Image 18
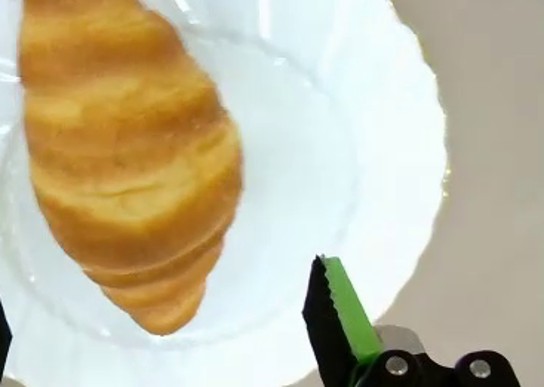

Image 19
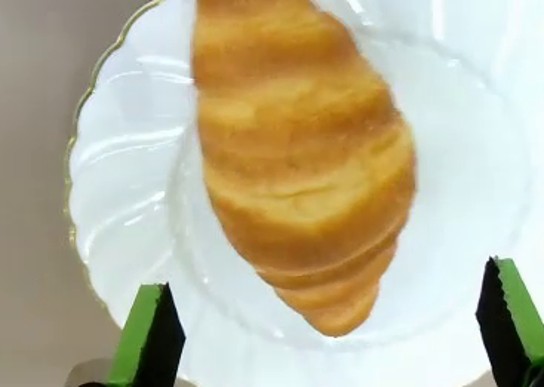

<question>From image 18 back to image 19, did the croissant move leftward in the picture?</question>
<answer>no</answer>
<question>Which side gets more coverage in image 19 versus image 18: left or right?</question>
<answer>left</answer>
